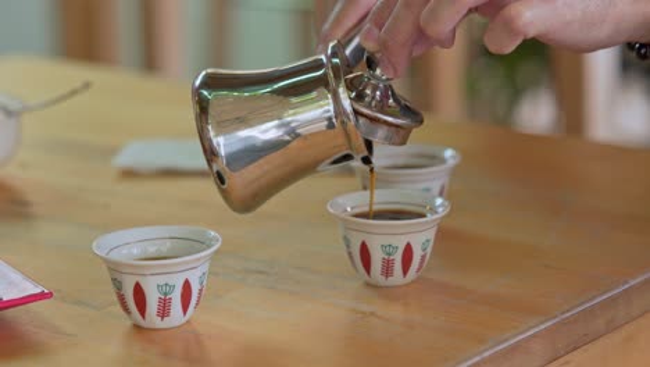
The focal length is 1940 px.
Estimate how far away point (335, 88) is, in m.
1.00
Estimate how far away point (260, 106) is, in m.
1.01
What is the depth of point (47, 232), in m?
1.14
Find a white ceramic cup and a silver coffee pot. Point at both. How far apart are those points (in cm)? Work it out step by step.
White ceramic cup: pixel (159, 277), depth ≈ 95.9 cm
Silver coffee pot: pixel (295, 120), depth ≈ 100.5 cm
Gap across the image ≈ 10.3 cm
Depth gap = 100.5 − 95.9 = 4.6 cm
Straight-line distance = √(gap across the image² + depth gap²) = √(10.3² + 4.6²) = 11.3 cm
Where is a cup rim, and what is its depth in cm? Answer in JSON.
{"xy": [161, 234], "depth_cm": 100.2}
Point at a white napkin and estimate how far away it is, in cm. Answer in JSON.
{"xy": [161, 156], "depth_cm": 129.5}
